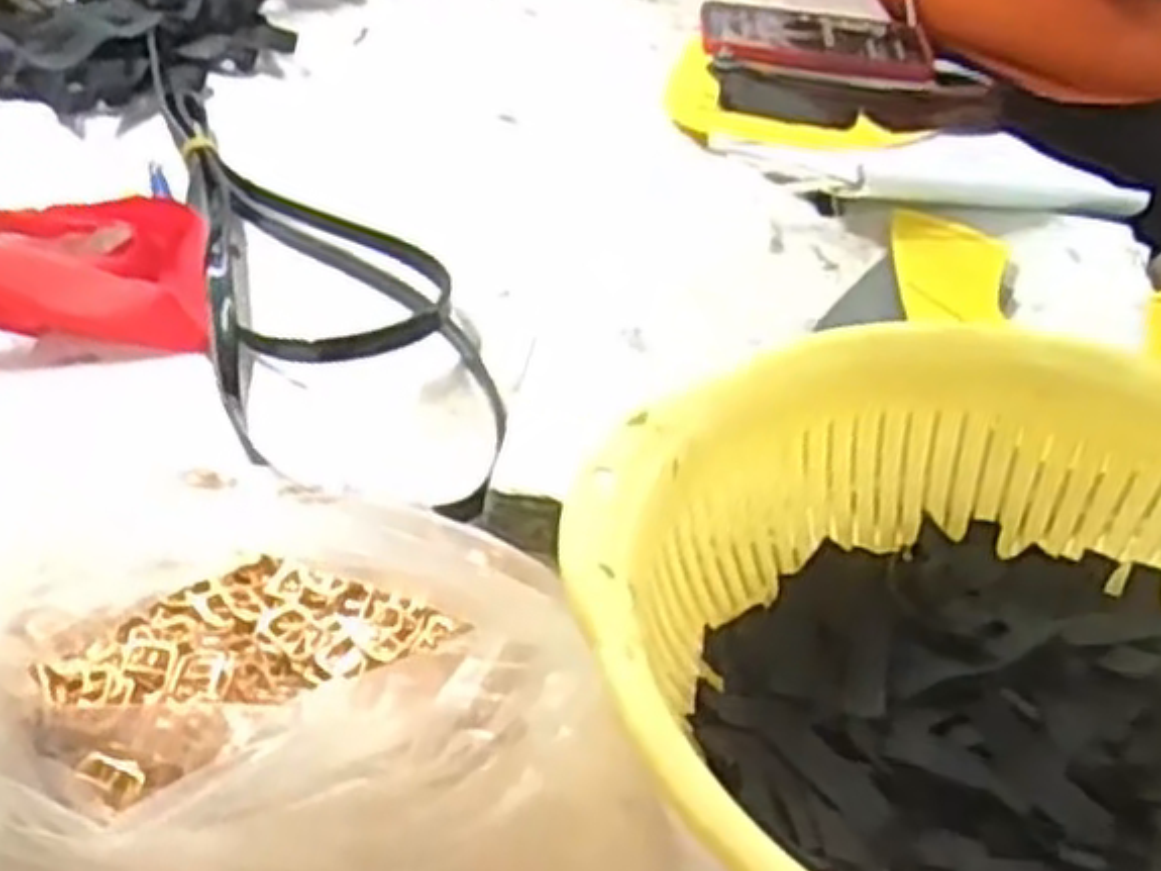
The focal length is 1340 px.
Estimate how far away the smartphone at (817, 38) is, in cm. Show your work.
Opposite edges: (700, 35), (934, 61)
Physical span across the line of sight ≈ 15.3 cm
Span in the image = sqrt((934 - 700)^2 + (61 - 35)^2) = 235 px
Distance = focal length * physical span / span in the image = 1340 * 15.3 / 235 = 87.2 cm
